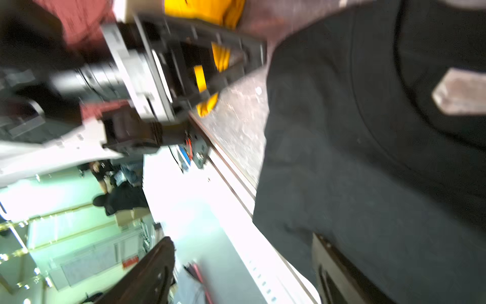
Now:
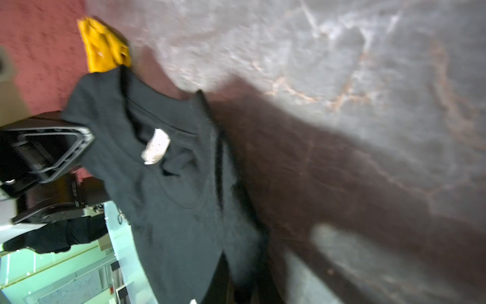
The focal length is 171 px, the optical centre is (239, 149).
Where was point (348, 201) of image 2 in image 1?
out of view
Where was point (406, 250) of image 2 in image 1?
out of view
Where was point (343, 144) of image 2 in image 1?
out of view
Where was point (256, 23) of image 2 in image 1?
out of view
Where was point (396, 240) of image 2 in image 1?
out of view
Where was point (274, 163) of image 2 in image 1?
out of view
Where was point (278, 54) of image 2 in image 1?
out of view
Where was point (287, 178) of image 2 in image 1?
out of view
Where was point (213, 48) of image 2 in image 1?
out of view
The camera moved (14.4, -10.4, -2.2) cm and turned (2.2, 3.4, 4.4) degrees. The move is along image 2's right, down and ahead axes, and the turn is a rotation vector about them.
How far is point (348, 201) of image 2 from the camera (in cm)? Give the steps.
Same point in image 1: out of view, so can't triangulate
Estimated depth: about 7.2 cm
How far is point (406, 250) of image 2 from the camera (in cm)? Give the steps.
Same point in image 1: out of view, so can't triangulate
Estimated depth: about 6.1 cm
